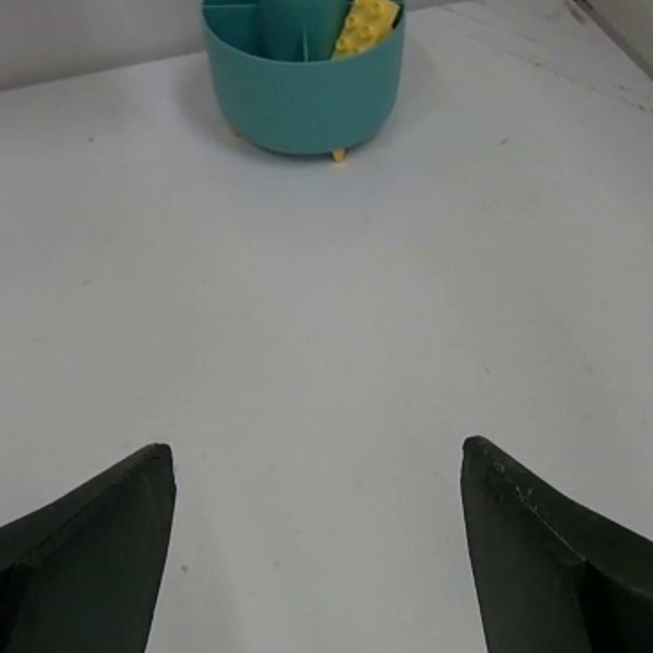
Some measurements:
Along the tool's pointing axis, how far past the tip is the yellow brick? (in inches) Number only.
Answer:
16.3
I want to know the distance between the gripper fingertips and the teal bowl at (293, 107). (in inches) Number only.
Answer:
15.9
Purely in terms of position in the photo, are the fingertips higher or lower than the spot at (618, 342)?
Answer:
lower
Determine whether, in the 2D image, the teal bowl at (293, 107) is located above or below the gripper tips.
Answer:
above
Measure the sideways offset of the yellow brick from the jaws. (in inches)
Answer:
right 1.1
